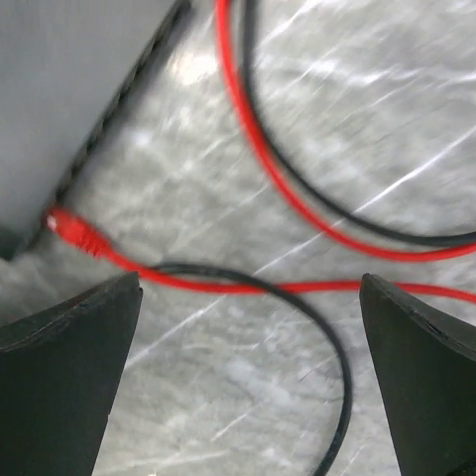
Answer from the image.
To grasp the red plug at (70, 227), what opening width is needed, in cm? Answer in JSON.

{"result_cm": 1.4}

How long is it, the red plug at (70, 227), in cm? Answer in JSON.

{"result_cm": 3.6}

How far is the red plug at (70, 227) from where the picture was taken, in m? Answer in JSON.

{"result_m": 0.199}

